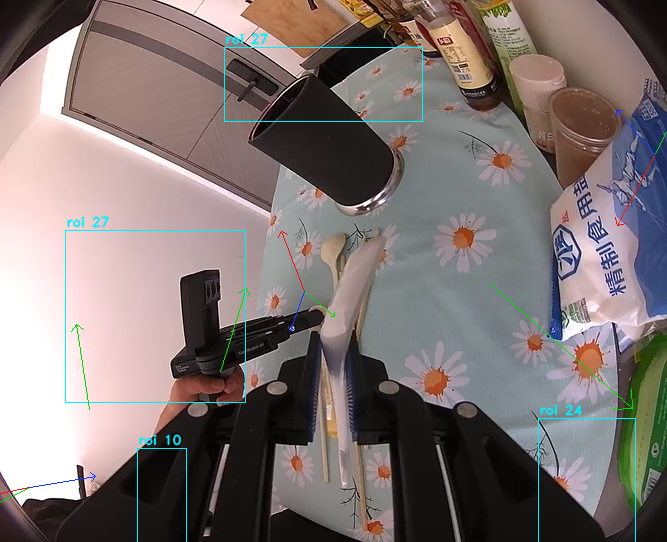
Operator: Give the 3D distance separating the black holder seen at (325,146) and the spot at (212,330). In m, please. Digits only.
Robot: 0.228
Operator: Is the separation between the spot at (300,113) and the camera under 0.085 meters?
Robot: Nope.
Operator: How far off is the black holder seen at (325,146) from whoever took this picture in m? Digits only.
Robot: 0.238
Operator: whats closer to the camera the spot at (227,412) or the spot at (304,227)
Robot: spot at (227,412)
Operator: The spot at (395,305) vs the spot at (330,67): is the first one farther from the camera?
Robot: Nope.
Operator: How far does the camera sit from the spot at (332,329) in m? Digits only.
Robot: 0.114
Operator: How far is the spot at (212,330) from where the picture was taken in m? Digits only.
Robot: 0.251
